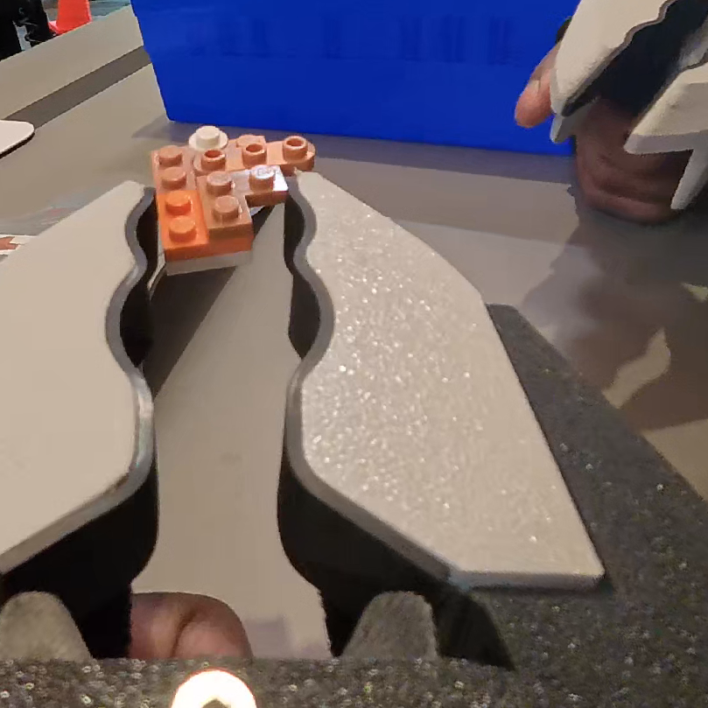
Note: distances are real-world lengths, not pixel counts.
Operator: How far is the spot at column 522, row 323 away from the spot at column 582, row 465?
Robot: 2.3 centimetres
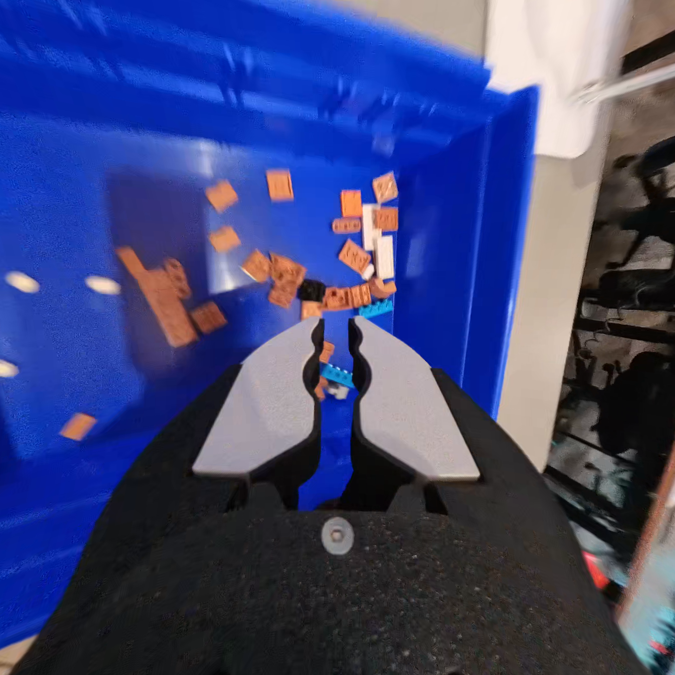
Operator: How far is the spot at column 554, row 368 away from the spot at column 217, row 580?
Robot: 47.6 centimetres
